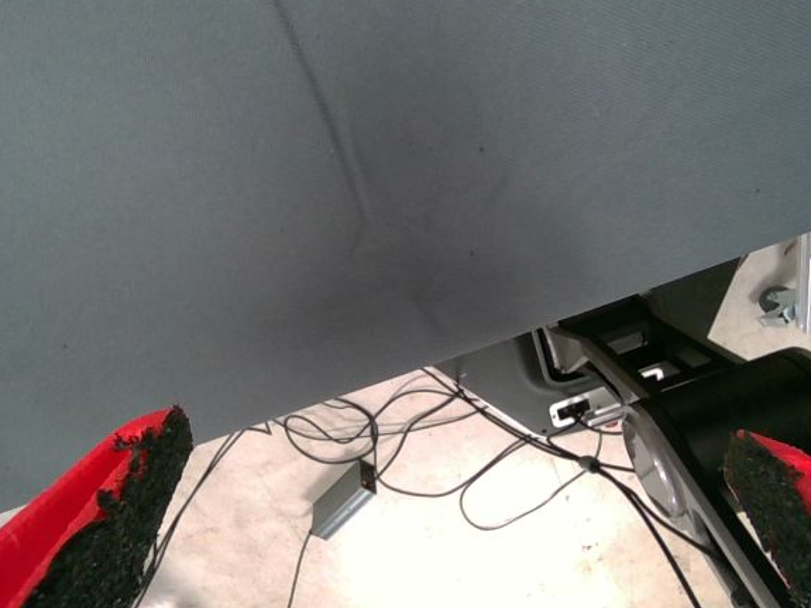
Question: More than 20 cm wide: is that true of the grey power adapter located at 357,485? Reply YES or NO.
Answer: NO

